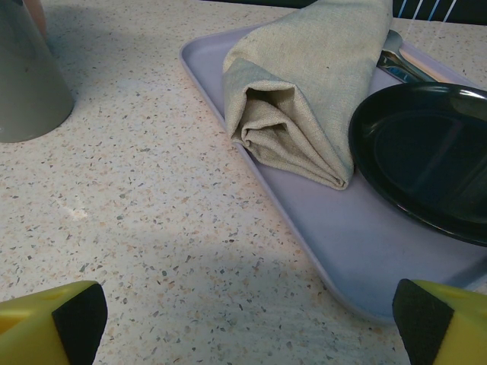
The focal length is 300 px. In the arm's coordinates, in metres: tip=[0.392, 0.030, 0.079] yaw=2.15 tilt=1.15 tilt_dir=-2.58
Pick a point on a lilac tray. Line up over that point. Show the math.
Lilac tray: pixel (365, 243)
Going straight down, the gripper lands at: (245, 344)
Error right in the picture ≈ 0.072 m
Error up in the picture ≈ 0.053 m
Picture right, in the arm's axes = (cos(yaw), sin(yaw)) = (cos(2.15), sin(2.15)) = (-0.547, 0.837)
Picture up, in the arm's axes = (-sin(yaw), cos(yaw)) = (-0.837, -0.547)
Move = error right * picture right + error up * picture up = 0.072 * (-0.547, 0.837) + 0.053 * (-0.837, -0.547) = (-0.084, 0.031) m
New position = tip + move = (0.392, 0.030) + (-0.084, 0.031) = (0.308, 0.061) m
Length of the move = sqrt((-0.084)^2 + 0.031^2) = 0.090 m
Lined up before moving (within 0.02 m)? 0.090 >= 0.02, so no
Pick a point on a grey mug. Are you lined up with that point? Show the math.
Grey mug: pixel (27, 76)
Going straight down, the gripper lands at: (245, 344)
Error right in the picture ≈ -0.155 m
Error up in the picture ≈ 0.161 m
Picture right, in the arm's axes = (cos(yaw), sin(yaw)) = (cos(2.15), sin(2.15)) = (-0.547, 0.837)
Picture up, in the arm's axes = (-sin(yaw), cos(yaw)) = (-0.837, -0.547)
Move = error right * picture right + error up * picture up = -0.155 * (-0.547, 0.837) + 0.161 * (-0.837, -0.547) = (-0.050, -0.218) m
New position = tip + move = (0.392, 0.030) + (-0.050, -0.218) = (0.342, -0.188) m
Length of the move = sqrt((-0.050)^2 + (-0.218)^2) = 0.224 m
Lined up (within 0.02 m)? 0.224 >= 0.02, so no
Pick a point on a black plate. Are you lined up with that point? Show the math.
Black plate: pixel (426, 160)
Going straight down, the gripper lands at: (245, 344)
Error right in the picture ≈ 0.125 m
Error up in the picture ≈ 0.111 m
Picture right, in the arm's axes = (cos(yaw), sin(yaw)) = (cos(2.15), sin(2.15)) = (-0.547, 0.837)
Picture up, in the arm's axes = (-sin(yaw), cos(yaw)) = (-0.837, -0.547)
Move = error right * picture right + error up * picture up = 0.125 * (-0.547, 0.837) + 0.111 * (-0.837, -0.547) = (-0.161, 0.044) m
New position = tip + move = (0.392, 0.030) + (-0.161, 0.044) = (0.231, 0.074) m
Length of the move = sqrt((-0.161)^2 + 0.044^2) = 0.167 m
Lined up (within 0.02 m)? 0.167 >= 0.02, so no
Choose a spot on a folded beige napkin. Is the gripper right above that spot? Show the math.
Folded beige napkin: pixel (304, 99)
Going straight down, the gripper lands at: (245, 344)
Error right in the picture ≈ 0.036 m
Error up in the picture ≈ 0.125 m
Picture right, in the arm's axes = (cos(yaw), sin(yaw)) = (cos(2.15), sin(2.15)) = (-0.547, 0.837)
Picture up, in the arm's axes = (-sin(yaw), cos(yaw)) = (-0.837, -0.547)
Move = error right * picture right + error up * picture up = 0.036 * (-0.547, 0.837) + 0.125 * (-0.837, -0.547) = (-0.124, -0.038) m
New position = tip + move = (0.392, 0.030) + (-0.124, -0.038) = (0.268, -0.008) m
Length of the move = sqrt((-0.124)^2 + (-0.038)^2) = 0.130 m
Lined up (within 0.02 m)? 0.130 >= 0.02, so no
